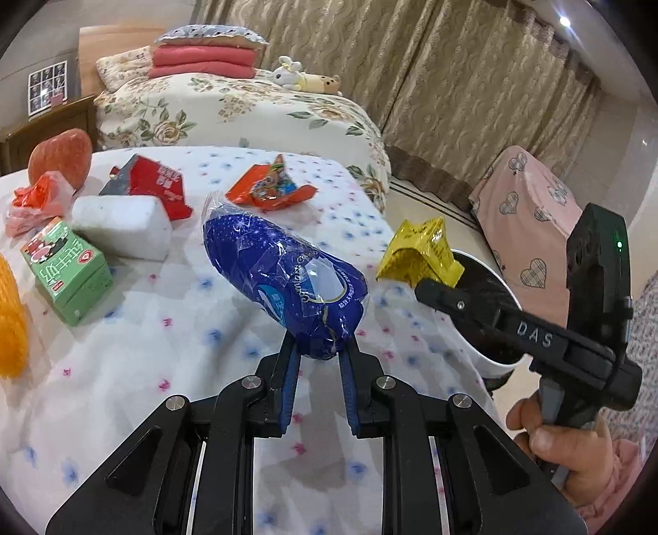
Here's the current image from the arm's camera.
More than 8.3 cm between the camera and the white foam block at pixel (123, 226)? yes
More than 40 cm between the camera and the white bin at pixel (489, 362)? no
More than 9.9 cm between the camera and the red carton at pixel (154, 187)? yes
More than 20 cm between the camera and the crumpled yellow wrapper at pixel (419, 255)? no
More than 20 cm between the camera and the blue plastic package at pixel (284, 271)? no
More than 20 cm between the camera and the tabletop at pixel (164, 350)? no
